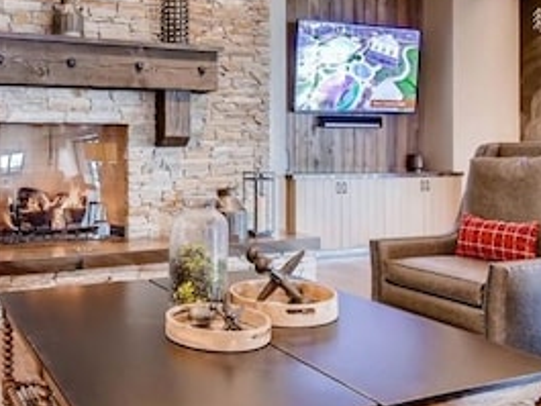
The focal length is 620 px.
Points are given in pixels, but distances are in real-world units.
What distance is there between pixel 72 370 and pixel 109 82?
2794mm

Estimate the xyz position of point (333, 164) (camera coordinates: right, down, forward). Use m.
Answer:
(0.62, -0.42, 6.78)

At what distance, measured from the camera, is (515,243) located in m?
3.61

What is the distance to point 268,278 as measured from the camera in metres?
2.50

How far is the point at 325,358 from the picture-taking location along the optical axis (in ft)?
6.43

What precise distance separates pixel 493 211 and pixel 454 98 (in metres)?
3.44

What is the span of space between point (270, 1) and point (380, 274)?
2556 mm

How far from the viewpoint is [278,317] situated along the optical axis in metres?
2.21

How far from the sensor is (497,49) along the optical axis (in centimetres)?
729

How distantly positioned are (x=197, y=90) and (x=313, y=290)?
95.7 inches

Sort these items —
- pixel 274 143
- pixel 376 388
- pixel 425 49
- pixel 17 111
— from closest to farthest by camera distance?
pixel 376 388, pixel 17 111, pixel 274 143, pixel 425 49

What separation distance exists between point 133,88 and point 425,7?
13.7 ft

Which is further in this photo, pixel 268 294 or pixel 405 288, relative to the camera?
pixel 405 288

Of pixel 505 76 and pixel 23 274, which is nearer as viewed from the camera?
pixel 23 274

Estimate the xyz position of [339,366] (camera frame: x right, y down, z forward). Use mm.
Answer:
(180, 457, 1906)

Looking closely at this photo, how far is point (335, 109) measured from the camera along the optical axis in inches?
255

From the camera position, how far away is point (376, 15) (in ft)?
22.8

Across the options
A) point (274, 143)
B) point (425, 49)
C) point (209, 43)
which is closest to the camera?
point (209, 43)

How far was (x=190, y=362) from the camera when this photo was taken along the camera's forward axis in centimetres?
183

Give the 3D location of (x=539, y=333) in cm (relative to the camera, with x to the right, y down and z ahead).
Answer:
(119, 58, 325)

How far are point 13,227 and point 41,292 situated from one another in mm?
1878

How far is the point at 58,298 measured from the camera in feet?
8.00
